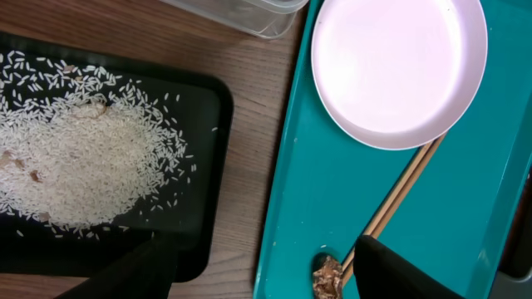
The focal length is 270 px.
### To reach the white plate at (400, 49), which vertical direction in the picture must the teal tray at (337, 175) travel?
up

### From the gripper's fingertips, is the brown food scrap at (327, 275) farther than 45 cm away in a straight line? True or false?
false

### To line the gripper up with the teal tray at (337, 175) along the image's horizontal axis, should it move left or right?
right

### Moving left or right — which one takes the gripper away from the white plate at (400, 49)?
left

